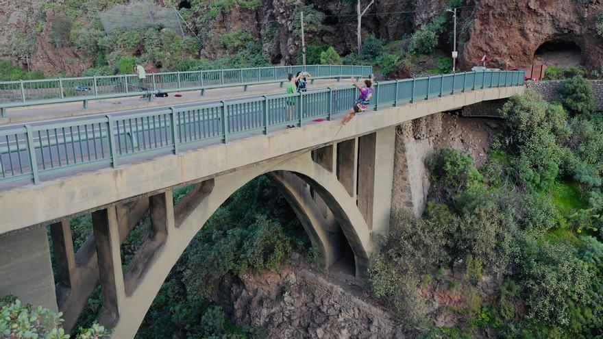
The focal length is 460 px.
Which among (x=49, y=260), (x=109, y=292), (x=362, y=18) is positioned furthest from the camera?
(x=362, y=18)

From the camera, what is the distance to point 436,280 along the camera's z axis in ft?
48.5

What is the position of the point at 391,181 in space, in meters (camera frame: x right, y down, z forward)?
(3.05, 0.42, 15.62)

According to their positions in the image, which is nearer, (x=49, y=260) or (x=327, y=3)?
(x=49, y=260)

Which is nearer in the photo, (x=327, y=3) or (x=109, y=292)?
(x=109, y=292)

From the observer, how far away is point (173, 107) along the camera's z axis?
23.1 ft

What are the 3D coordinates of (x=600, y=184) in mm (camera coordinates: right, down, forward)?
(11007, 555, 16953)

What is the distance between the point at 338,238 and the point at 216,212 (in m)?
5.70

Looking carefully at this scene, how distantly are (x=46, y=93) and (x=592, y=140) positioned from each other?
19.9 metres

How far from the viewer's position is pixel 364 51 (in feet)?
115

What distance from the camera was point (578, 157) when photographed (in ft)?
59.3

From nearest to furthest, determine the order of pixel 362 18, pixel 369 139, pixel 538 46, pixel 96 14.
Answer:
1. pixel 369 139
2. pixel 538 46
3. pixel 362 18
4. pixel 96 14

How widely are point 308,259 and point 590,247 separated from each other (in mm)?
9170

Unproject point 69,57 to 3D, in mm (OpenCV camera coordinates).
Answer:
(-27850, -13493, 55312)

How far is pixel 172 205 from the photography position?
8414mm

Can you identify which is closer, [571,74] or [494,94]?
[494,94]

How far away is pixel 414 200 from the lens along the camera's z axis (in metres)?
15.9

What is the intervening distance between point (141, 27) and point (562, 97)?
45427 millimetres

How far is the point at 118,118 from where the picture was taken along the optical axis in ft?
20.6

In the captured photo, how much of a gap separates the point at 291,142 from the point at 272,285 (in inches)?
334

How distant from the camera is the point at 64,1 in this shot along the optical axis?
59469 millimetres

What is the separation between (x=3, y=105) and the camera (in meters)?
9.75

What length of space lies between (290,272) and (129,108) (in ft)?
26.3
